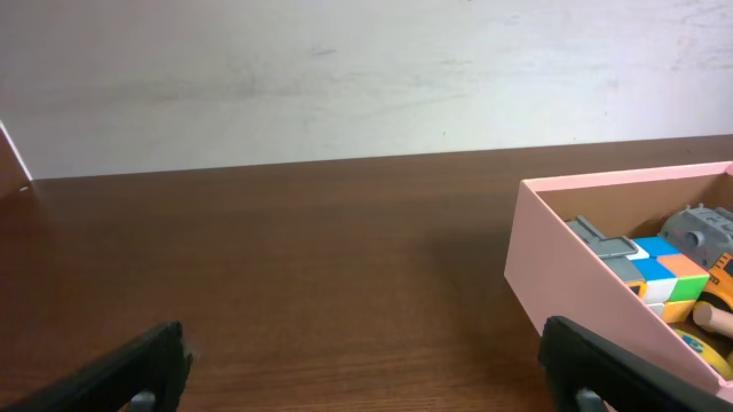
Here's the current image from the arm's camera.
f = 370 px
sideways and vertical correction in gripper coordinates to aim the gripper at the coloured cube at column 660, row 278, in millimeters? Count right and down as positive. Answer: 215, 94
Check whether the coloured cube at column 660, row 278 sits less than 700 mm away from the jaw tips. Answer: Yes
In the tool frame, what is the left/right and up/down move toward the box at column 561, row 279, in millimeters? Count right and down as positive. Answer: 137, 89
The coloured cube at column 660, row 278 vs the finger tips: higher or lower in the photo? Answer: Higher
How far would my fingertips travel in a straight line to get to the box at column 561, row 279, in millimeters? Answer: 216
